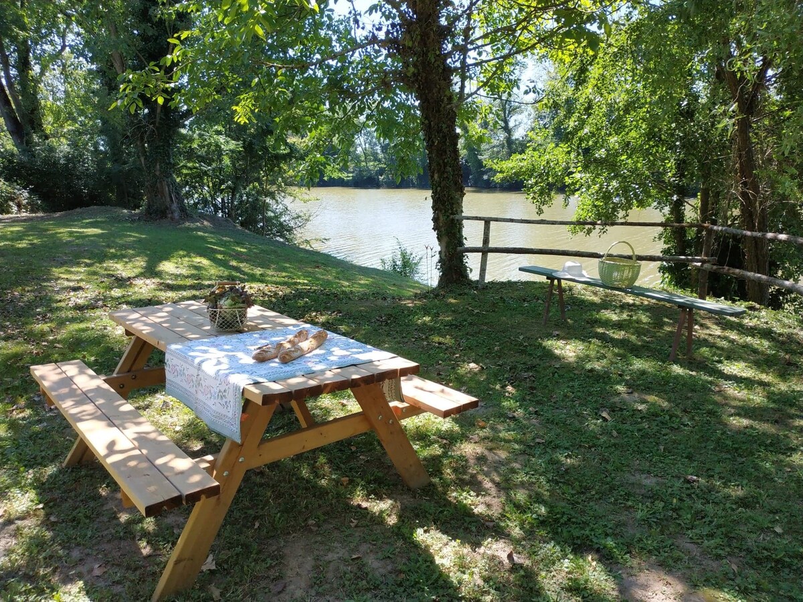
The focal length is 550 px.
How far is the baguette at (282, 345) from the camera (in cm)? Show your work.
Opposite edges: (252, 358), (308, 333)
Actual size ~ 32.4 cm
Size in pixels = sqrt((308 - 252)**2 + (358 - 333)**2) = 61 px
Depth = focal length * actual size / size in pixels = 550 * 32.4 / 61 = 292.1 cm
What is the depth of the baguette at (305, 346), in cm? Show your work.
Opposite edges: (279, 361), (327, 333)
Actual size ~ 29.9 cm
Size in pixels = sqrt((327 - 279)**2 + (361 - 333)**2) = 56 px
Depth = focal length * actual size / size in pixels = 550 * 29.9 / 56 = 293.7 cm
